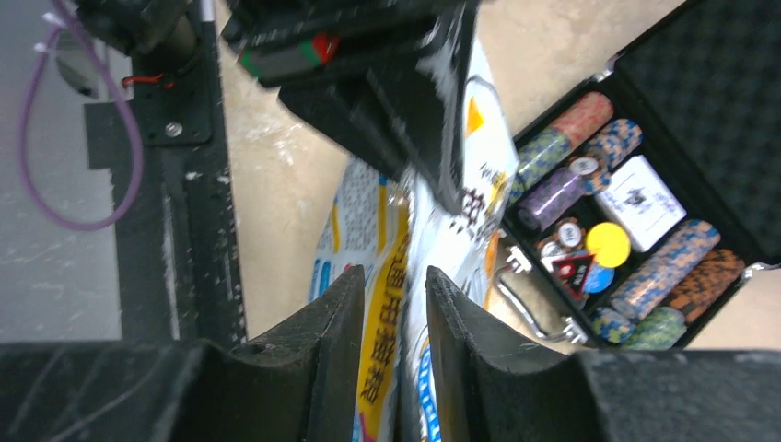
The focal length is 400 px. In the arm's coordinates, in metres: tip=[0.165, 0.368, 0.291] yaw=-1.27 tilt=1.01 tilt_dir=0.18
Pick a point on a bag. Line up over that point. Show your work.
Bag: pixel (388, 230)
Going straight down, the gripper lands at: (348, 299)
Offset right in the picture ~ 0.008 m
Offset up in the picture ~ 0.036 m
Picture right, in the arm's axes = (cos(yaw), sin(yaw)) = (cos(-1.27), sin(-1.27)) = (0.296, -0.955)
Picture up, in the arm's axes = (-sin(yaw), cos(yaw)) = (0.955, 0.296)
Move = offset right * picture right + offset up * picture up = 0.008 * (0.296, -0.955) + 0.036 * (0.955, 0.296) = (0.037, 0.003) m
Target = tip + move = (0.165, 0.368) + (0.037, 0.003) = (0.202, 0.371) m
Distance to move = sqrt(0.037**2 + 0.003**2) = 0.037 m
Lined up before the move (within 0.02 m)? 0.037 >= 0.02, so no
